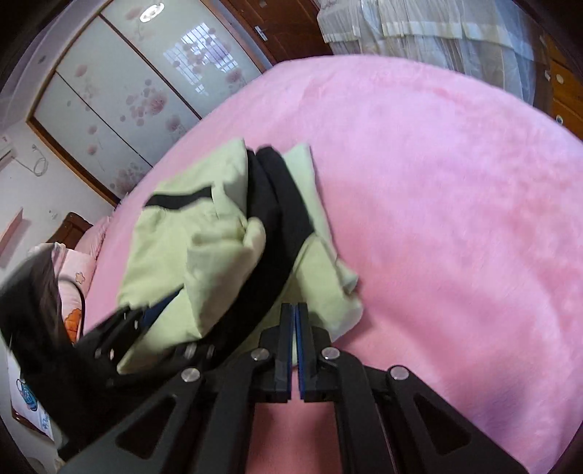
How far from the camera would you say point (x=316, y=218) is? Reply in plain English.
Along the camera's viewing axis, point (x=316, y=218) is 0.185 metres out.
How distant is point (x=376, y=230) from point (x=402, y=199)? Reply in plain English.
The vector from point (x=402, y=199) to point (x=376, y=230) has a length of 0.034 metres.
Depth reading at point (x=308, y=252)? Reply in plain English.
The z-distance from the camera to point (x=308, y=252) is 0.165 metres.
